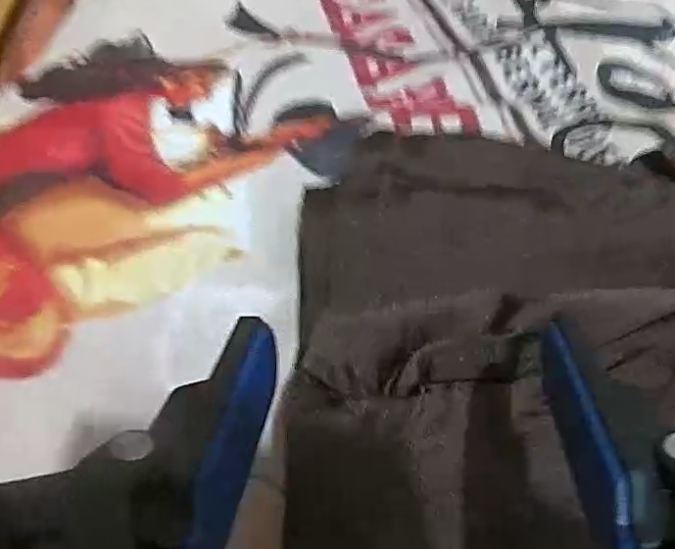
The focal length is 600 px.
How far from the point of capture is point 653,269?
0.517ft

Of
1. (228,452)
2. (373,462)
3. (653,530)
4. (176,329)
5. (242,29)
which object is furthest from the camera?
(242,29)

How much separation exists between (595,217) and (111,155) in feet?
0.53

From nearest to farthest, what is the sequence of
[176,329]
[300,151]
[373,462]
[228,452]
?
[228,452]
[373,462]
[176,329]
[300,151]

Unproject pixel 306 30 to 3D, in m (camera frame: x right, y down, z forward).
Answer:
(-0.017, -0.119, 0.281)

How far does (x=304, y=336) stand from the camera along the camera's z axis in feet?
0.57

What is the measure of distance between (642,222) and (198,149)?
0.15 m

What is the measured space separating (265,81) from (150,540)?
0.20 meters

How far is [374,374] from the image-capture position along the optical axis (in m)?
0.15

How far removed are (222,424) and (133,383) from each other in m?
0.09

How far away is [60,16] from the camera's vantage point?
0.34 m

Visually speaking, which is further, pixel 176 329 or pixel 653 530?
pixel 176 329

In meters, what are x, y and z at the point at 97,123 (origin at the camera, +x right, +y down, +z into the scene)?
(-0.091, -0.053, 0.208)

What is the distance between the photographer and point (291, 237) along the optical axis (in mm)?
189

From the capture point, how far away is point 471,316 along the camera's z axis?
153 mm

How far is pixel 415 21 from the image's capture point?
0.29 meters

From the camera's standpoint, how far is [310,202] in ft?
0.62

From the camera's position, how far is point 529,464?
134 mm

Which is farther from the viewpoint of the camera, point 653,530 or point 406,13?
point 406,13

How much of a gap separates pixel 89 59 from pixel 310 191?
0.14 meters

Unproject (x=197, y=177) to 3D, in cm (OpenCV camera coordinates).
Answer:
(-4.7, -3.1, 19.5)

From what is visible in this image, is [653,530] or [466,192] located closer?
[653,530]

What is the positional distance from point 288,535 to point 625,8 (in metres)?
0.28
